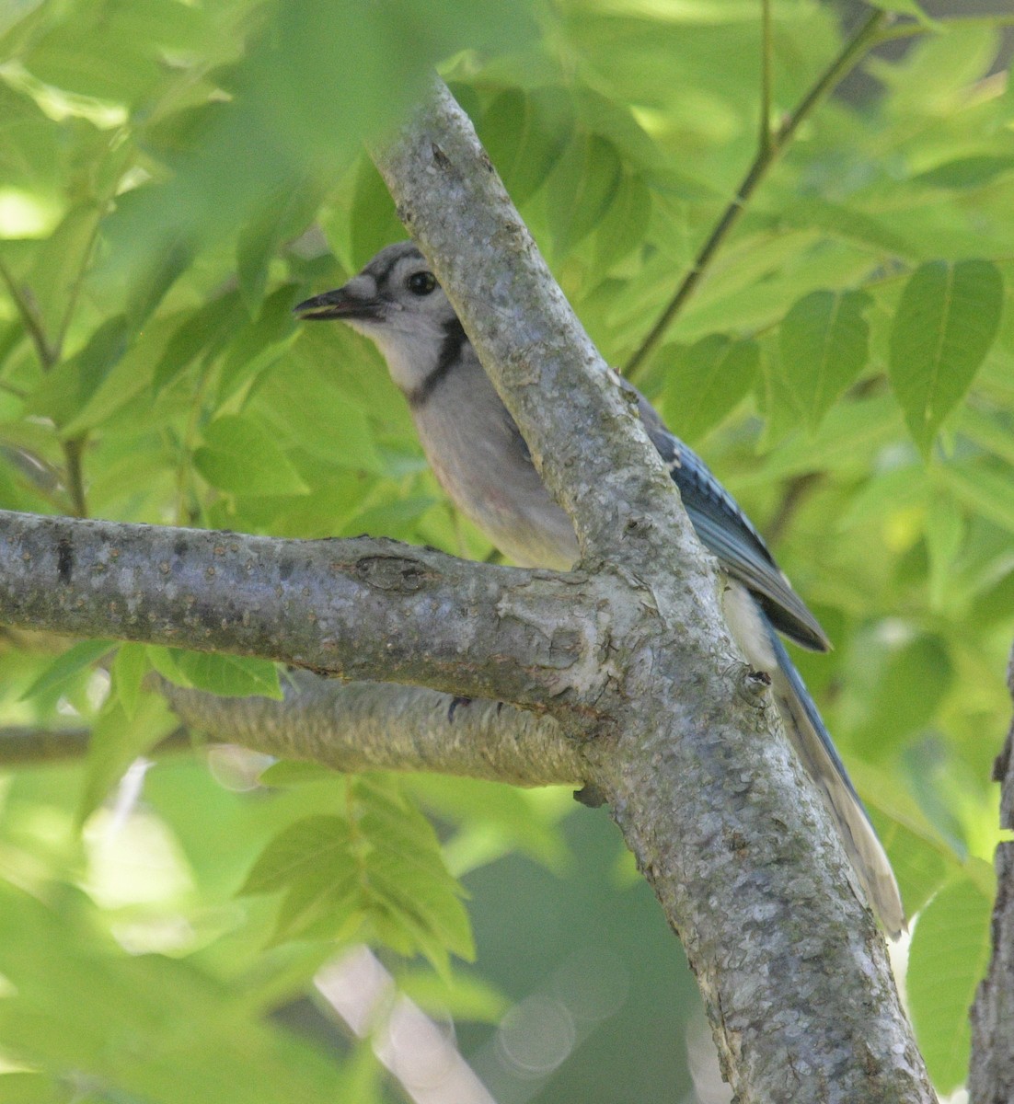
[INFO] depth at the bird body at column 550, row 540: 67.3 centimeters
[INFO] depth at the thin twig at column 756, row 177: 60.2 centimeters
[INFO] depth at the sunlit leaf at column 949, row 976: 53.0 centimeters
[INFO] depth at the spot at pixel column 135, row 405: 57.1 centimeters
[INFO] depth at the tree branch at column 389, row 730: 54.5 centimeters
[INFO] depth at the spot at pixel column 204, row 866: 73.4 centimeters
